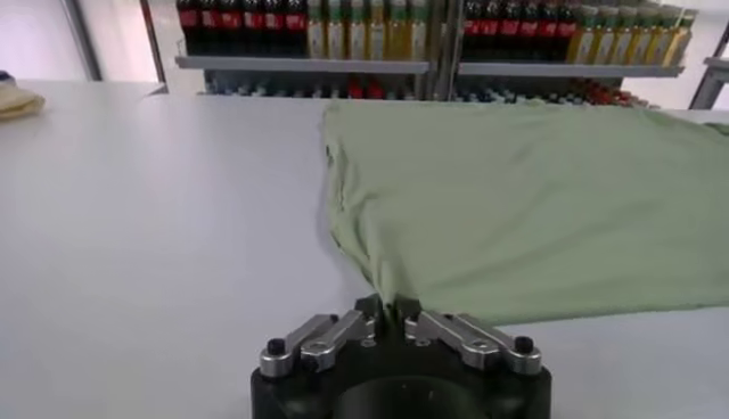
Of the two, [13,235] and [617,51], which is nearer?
[13,235]

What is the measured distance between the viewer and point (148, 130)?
0.459m

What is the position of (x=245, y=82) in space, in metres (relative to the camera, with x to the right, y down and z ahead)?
(-0.462, -0.492, 1.403)

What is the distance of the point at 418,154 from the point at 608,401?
0.307 meters

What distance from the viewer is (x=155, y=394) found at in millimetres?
185

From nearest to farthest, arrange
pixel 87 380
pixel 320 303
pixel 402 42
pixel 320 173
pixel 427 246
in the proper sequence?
pixel 87 380 → pixel 320 303 → pixel 427 246 → pixel 320 173 → pixel 402 42

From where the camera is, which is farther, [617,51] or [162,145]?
[617,51]

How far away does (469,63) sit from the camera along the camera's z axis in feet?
4.298

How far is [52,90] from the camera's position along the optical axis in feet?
1.849

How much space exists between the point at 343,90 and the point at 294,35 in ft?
0.868

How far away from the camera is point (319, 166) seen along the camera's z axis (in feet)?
1.338

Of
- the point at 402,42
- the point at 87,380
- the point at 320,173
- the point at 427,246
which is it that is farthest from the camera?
the point at 402,42

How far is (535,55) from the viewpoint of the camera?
135.6cm

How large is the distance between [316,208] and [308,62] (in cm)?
106.1

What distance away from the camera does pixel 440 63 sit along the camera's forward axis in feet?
4.111

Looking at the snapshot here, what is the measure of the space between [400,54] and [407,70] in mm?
64

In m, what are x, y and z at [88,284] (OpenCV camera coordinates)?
(-0.181, 0.046, 0.239)

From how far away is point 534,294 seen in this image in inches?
10.49

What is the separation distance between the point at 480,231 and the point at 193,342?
23.3 centimetres

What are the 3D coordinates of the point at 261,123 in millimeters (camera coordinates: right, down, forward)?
(-142, -120, 498)

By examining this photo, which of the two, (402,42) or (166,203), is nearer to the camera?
(166,203)

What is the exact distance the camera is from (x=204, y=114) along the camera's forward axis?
1.692 ft

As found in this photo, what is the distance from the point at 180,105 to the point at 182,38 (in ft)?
2.870
